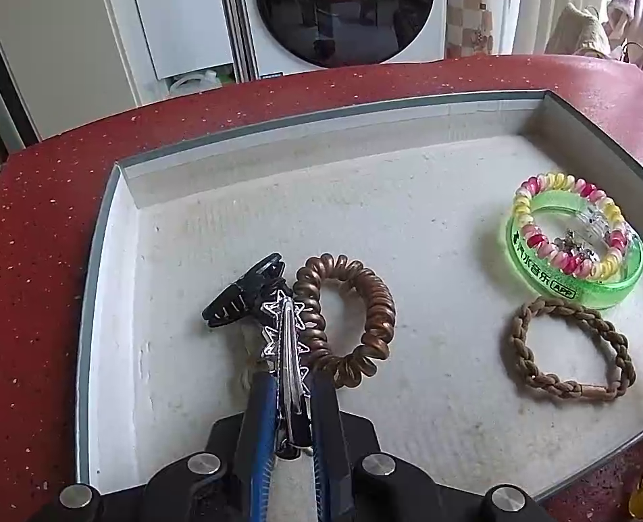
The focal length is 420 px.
Which is more close to camera, the point at (x=234, y=9) or the point at (x=352, y=452)?
the point at (x=352, y=452)
Which is closest to the camera between the point at (x=68, y=360) and the point at (x=132, y=126)?
the point at (x=68, y=360)
I'd like the distance from the camera to the point at (x=325, y=356).
150 mm
